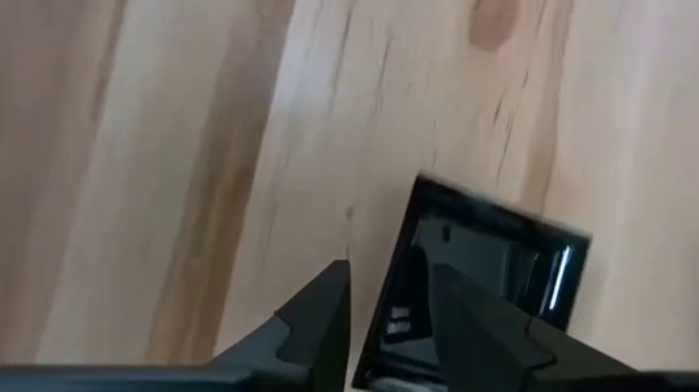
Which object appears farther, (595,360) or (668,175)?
(668,175)

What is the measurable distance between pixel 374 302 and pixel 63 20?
11.5 centimetres

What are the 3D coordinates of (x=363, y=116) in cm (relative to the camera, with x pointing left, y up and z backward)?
(-0.4, 2.4, -13.0)

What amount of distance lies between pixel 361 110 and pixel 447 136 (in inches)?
1.16

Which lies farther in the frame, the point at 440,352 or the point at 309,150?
the point at 309,150

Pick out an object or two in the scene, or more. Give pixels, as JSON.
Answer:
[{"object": "square plate", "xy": [493, 279]}]

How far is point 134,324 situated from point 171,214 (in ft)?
0.102

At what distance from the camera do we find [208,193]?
0.119m

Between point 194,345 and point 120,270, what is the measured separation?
0.093ft

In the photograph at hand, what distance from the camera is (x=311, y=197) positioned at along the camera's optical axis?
0.125 meters

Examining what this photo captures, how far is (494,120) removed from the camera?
140 mm

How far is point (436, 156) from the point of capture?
0.135 m

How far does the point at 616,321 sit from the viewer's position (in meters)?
0.148

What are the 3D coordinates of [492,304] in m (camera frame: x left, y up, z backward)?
(-0.027, -0.021, -0.079)

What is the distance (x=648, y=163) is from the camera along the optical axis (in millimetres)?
154

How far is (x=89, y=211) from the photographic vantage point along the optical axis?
112 millimetres

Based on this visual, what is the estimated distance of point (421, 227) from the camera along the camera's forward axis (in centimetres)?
12.8

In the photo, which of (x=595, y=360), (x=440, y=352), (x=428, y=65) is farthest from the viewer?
(x=428, y=65)
